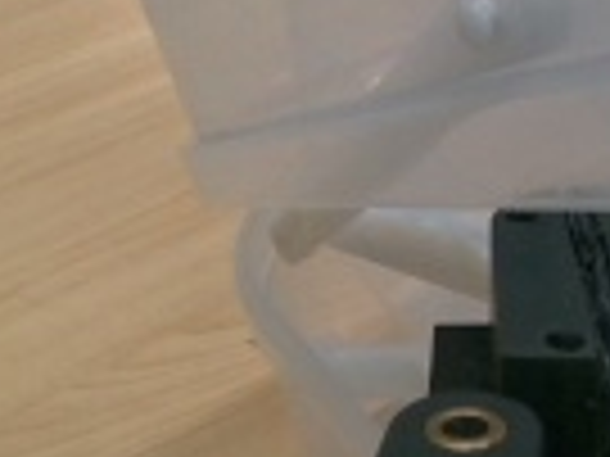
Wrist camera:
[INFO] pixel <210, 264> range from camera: 0.351 m
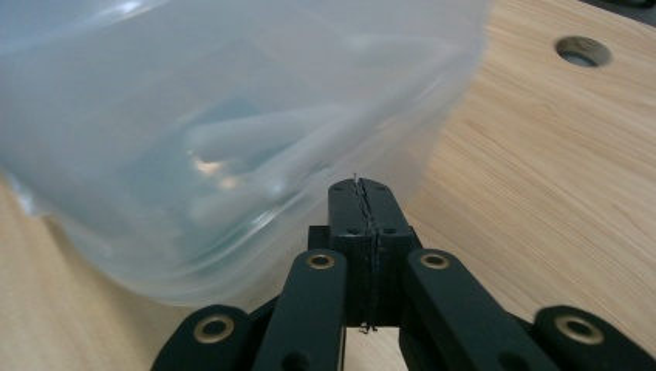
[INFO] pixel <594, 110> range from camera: 0.280 m
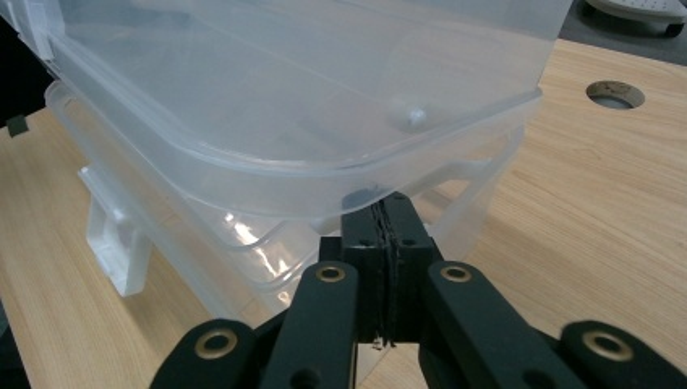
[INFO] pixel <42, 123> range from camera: 0.450 m
